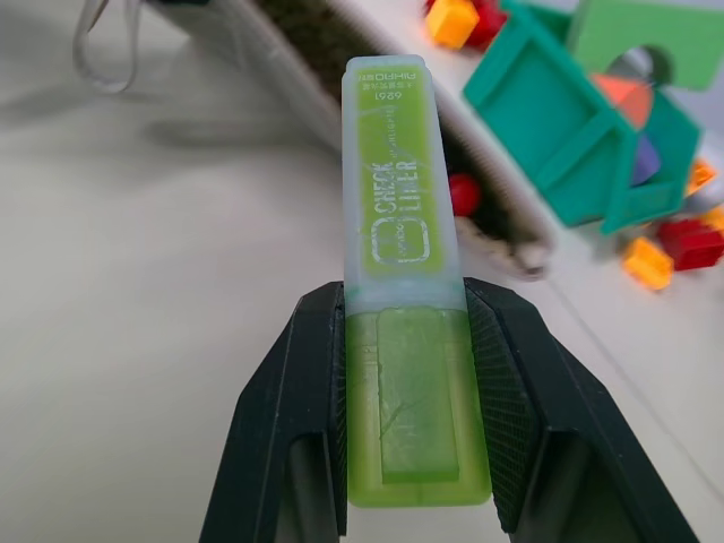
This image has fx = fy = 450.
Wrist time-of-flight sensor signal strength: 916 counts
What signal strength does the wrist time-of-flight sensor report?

916 counts

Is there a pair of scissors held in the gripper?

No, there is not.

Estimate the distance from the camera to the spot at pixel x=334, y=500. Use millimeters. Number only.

63

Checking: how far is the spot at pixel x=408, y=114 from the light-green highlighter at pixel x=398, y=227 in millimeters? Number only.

34

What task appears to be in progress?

Picking up or placing a highlighter

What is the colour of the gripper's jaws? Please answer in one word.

Black

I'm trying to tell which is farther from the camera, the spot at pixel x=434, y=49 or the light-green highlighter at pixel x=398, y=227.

spot at pixel x=434, y=49

